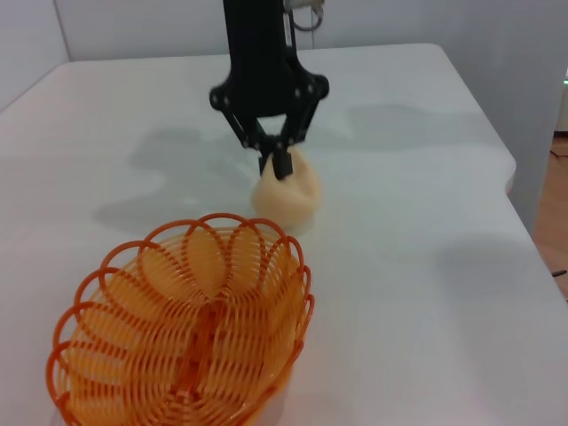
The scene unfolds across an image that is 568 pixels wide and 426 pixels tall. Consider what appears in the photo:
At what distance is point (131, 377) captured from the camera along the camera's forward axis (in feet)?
0.971

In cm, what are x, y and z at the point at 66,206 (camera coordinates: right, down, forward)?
(-19.0, -0.8, 48.7)

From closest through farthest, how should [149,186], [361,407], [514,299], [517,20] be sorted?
1. [361,407]
2. [514,299]
3. [149,186]
4. [517,20]

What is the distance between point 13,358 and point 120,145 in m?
0.300

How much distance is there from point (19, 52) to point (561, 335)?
703mm

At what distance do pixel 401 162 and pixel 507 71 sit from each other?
1.386ft

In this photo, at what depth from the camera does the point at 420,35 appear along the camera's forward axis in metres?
0.819

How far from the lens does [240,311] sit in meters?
0.337

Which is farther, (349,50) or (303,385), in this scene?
(349,50)

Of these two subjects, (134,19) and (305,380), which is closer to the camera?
(305,380)

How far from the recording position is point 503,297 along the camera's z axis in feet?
1.173

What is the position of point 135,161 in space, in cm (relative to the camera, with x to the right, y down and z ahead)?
(-14.7, -5.6, 55.7)

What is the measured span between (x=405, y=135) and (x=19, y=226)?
1.252ft

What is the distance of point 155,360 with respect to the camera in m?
0.306

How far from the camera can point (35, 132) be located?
0.631 metres

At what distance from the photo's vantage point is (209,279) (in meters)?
0.358

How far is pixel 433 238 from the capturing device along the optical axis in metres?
0.416

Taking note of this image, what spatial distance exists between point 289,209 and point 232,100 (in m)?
0.092

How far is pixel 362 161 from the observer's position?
0.527 metres

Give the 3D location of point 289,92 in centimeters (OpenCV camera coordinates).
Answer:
(0.8, -8.7, 38.3)

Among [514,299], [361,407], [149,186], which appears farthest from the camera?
[149,186]

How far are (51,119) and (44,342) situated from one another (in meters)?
0.393
